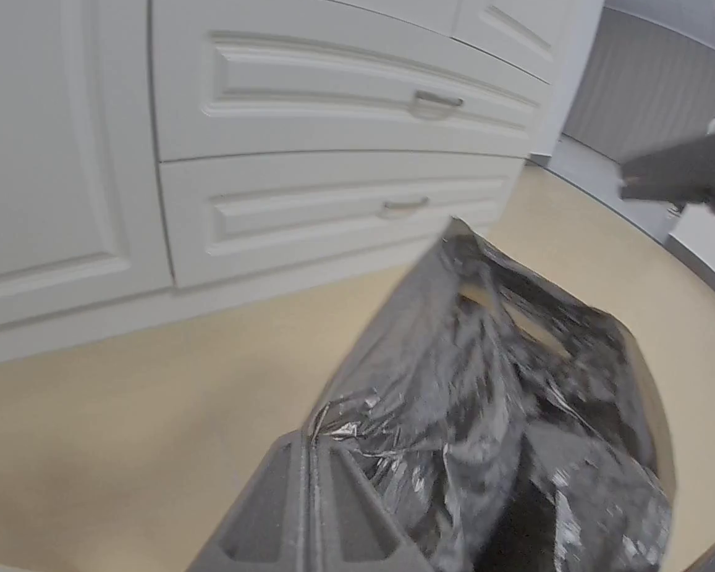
* **the spot at [141, 545] → the spot at [151, 205] length (millimetres):** 375
* **straight-line distance the spot at [588, 224] to the spot at [106, 301] (millimetres):** 1808
* **far object the spot at [520, 63] vs the spot at [151, 205]:** spot at [520, 63]
* **camera depth of the spot at [298, 233] (millimetres):** 473
* **d_depth(the spot at [106, 301], the spot at [141, 545]) (millimetres):** 123
* **camera-to-spot at [208, 22] distance (millimetres):** 224
* **camera range to the spot at [588, 224] (millimetres):** 1375
* **3D dist the spot at [298, 233] to the spot at [208, 22] (millimetres):** 306
